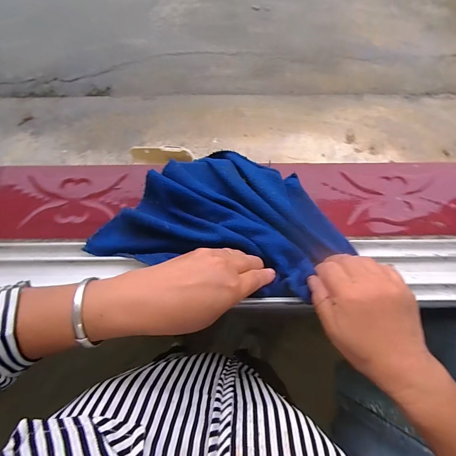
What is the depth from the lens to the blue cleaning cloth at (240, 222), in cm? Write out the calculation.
Edge pixels: (84, 248), (355, 253)
Physical size parallel to the image plane ≈ 31.7 cm
Apparent size = √((355 - 84)² + (253 - 248)²) = 271 px
Focal length ≈ 290 px
Distance from the camera = focal length × physical size / apparent size = 290 × 31.7 / 271 = 33.9 cm
